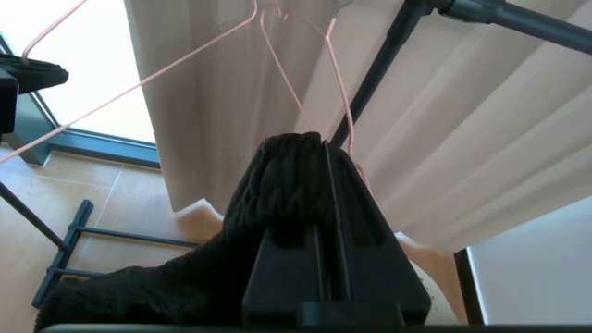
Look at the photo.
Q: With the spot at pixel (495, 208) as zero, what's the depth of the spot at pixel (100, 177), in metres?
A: 0.206 m
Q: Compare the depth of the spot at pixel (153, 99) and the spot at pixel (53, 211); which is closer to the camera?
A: the spot at pixel (153, 99)
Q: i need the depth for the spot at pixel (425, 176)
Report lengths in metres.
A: 0.916 m
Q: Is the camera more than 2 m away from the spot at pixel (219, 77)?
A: no
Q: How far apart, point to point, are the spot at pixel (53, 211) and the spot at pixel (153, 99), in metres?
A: 0.810 m
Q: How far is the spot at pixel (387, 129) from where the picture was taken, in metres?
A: 0.750 m
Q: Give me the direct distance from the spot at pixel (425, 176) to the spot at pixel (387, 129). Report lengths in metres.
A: 0.269 m
